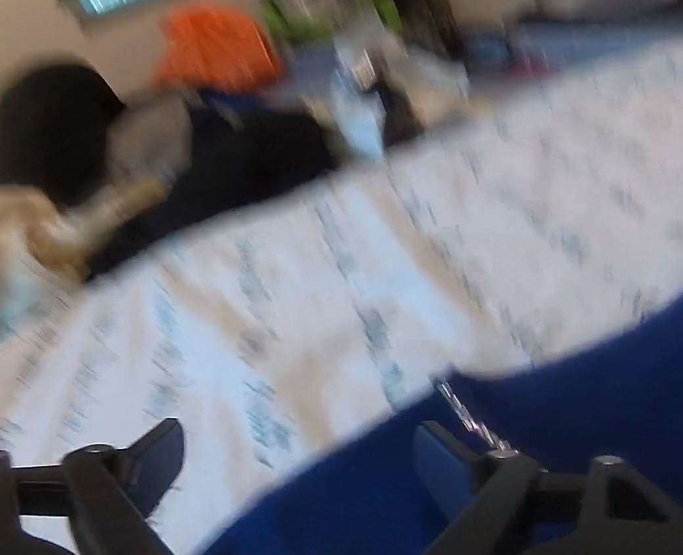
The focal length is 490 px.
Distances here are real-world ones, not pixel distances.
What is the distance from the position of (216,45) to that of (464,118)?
83.7cm

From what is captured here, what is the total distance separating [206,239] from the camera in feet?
1.244

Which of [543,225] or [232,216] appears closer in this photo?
[543,225]

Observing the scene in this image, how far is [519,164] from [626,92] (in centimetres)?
19.0

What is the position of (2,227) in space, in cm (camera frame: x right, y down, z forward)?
(-33.6, -5.6, 40.4)

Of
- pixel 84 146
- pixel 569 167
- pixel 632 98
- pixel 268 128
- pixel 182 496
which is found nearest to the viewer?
pixel 182 496

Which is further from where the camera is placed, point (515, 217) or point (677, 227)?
point (515, 217)

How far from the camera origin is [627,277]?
21.0 centimetres

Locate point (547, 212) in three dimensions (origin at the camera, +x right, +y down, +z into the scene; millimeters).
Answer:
(124, -40, 275)

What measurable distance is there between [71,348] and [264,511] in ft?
0.724

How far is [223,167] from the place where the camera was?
1.481 feet

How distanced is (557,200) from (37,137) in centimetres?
60.4

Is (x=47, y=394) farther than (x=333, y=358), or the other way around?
(x=47, y=394)

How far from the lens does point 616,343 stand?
177mm

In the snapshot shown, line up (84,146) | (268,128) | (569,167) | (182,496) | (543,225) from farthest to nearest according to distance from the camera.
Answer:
(84,146)
(268,128)
(569,167)
(543,225)
(182,496)

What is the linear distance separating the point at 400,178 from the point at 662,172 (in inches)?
7.74

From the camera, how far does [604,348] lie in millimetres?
178

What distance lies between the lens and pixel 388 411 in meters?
0.190

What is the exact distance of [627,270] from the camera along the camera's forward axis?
0.700 feet

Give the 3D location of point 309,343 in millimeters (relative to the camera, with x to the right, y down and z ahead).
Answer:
(-15, 32, 239)

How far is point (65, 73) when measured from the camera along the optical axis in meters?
0.565

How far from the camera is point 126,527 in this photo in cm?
6.6

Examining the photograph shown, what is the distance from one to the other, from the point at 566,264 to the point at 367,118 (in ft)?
1.064
